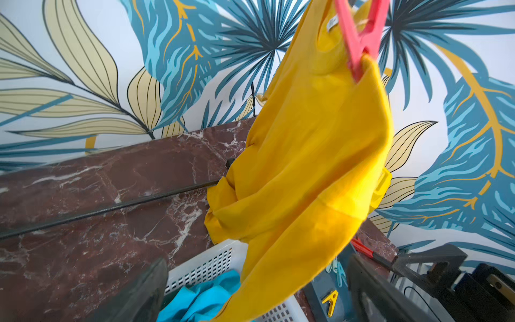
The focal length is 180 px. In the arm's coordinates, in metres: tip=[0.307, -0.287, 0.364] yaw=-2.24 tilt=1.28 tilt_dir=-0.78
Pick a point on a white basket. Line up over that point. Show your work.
White basket: pixel (222, 258)
Going straight down, the gripper lands: below the image
Error right in the image ≈ 0.029 m
Error up in the image ≈ 0.091 m
Image right, in the arm's axes = (cos(yaw), sin(yaw)) = (cos(-2.24), sin(-2.24)) = (-0.620, -0.784)
Image up, in the arm's axes = (-sin(yaw), cos(yaw)) = (0.784, -0.620)
Move = error right * image right + error up * image up = 0.029 * (-0.620, -0.784) + 0.091 * (0.784, -0.620) = (0.053, -0.079) m
Goal = tip + move = (0.307, -0.287) + (0.053, -0.079) = (0.360, -0.366) m
Length of the move = sqrt(0.053^2 + (-0.079)^2) = 0.095 m
Lined up to begin with (within 0.02 m)? 0.095 >= 0.02, so no
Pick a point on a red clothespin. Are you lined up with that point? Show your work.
Red clothespin: pixel (362, 43)
Going straight down, the gripper lands: below the image
Error right in the image ≈ 0.033 m
Error up in the image ≈ 0.090 m
Image right, in the arm's axes = (cos(yaw), sin(yaw)) = (cos(-2.24), sin(-2.24)) = (-0.620, -0.784)
Image up, in the arm's axes = (-sin(yaw), cos(yaw)) = (0.784, -0.620)
Move = error right * image right + error up * image up = 0.033 * (-0.620, -0.784) + 0.090 * (0.784, -0.620) = (0.050, -0.082) m
Goal = tip + move = (0.307, -0.287) + (0.050, -0.082) = (0.357, -0.369) m
Length of the move = sqrt(0.050^2 + (-0.082)^2) = 0.096 m
Lined up (within 0.02 m)? 0.096 >= 0.02, so no
